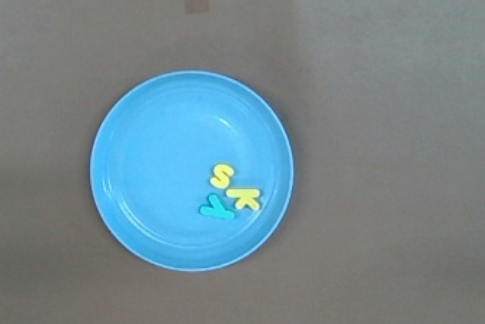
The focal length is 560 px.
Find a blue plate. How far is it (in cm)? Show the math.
Pixel: (192, 169)
Edges: (89, 171), (294, 171)
Span in pixels = 294 - 89 = 205 px
True span ~ 19.9 cm
Depth = focal length * true span / span in pixels = 560 * 19.9 / 205 = 54.4 cm
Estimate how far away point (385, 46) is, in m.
0.539
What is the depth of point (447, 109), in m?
0.546
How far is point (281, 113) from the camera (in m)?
0.552
